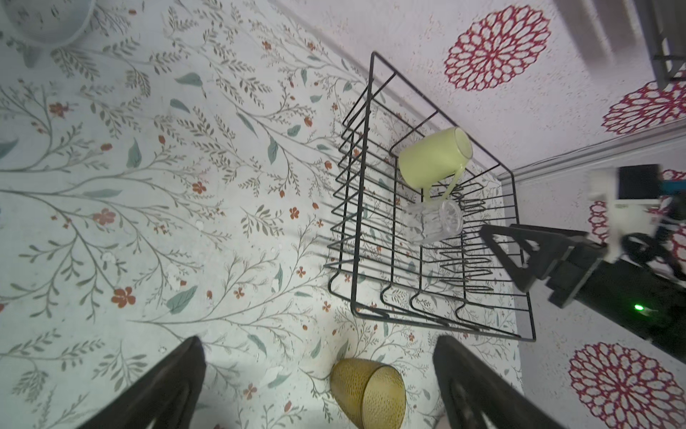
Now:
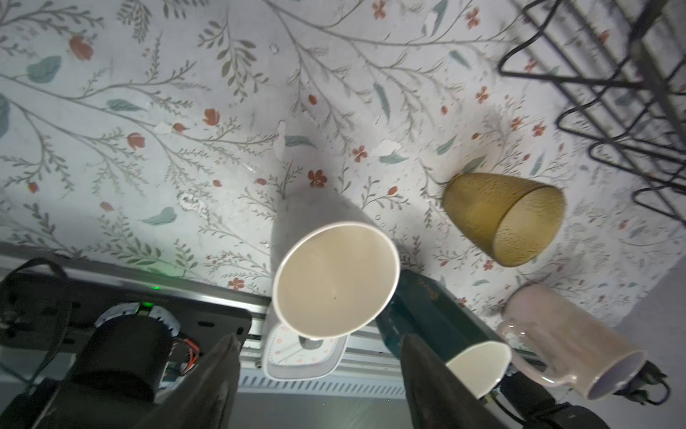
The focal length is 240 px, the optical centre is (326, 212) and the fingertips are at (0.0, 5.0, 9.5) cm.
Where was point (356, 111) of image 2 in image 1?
[239, 360]
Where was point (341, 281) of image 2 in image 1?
out of view
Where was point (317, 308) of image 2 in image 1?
out of view
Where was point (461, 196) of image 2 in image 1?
[338, 387]
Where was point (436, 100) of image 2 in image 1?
[297, 324]
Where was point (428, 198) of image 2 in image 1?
[319, 395]
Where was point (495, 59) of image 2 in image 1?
[324, 284]
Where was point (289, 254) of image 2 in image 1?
out of view
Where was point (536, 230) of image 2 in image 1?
[396, 393]
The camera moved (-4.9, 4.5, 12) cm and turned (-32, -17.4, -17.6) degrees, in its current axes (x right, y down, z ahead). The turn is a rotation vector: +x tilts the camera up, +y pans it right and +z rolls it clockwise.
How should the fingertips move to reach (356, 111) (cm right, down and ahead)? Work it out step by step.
In image 1: (239, 360)
Lens distortion: small, but non-square pixels can throw off triangulation
Depth by eye ~ 20.7 cm
Right of the camera ~ 2.6 cm
Down from the camera ~ -8.2 cm
From the fingertips = (right, down, depth) - fingertips = (2.6, -8.2, 20.7) - (0.0, 5.0, 9.5) = (2.6, -13.2, 11.2) cm
Is that point where the fingertips would close? no
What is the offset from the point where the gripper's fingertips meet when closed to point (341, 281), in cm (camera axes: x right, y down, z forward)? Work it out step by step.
In image 1: out of view, so can't triangulate
Depth by eye ~ 18.2 cm
Right of the camera ~ 1.1 cm
Down from the camera ~ 4.9 cm
From the fingertips = (right, down, depth) - fingertips = (1.1, 4.9, 18.2) - (0.0, 5.0, 9.5) = (1.1, -0.1, 8.7) cm
Is that point where the fingertips would close? no
